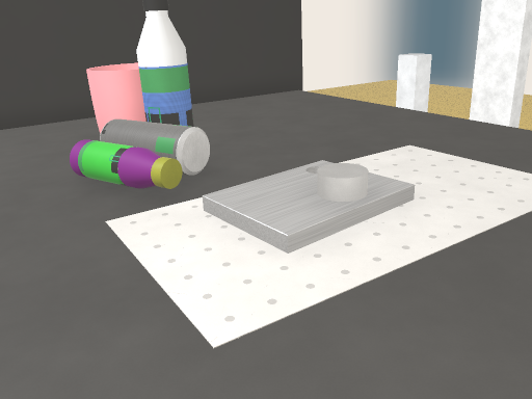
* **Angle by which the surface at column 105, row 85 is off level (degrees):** 89 deg
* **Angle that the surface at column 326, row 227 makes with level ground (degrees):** 89 deg
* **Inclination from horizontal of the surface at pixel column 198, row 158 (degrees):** 90 deg
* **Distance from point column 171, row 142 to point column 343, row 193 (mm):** 206mm
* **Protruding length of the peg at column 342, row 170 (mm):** 20mm
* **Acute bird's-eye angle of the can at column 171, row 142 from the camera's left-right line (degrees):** 34 deg
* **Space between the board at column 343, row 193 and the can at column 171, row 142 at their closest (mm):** 90mm
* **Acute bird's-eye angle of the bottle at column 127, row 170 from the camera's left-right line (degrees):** 34 deg
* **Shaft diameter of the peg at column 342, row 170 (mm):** 43mm
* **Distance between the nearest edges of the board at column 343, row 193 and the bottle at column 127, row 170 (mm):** 57mm
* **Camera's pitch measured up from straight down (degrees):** 69 deg
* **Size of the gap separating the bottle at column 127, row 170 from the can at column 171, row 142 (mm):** 11mm
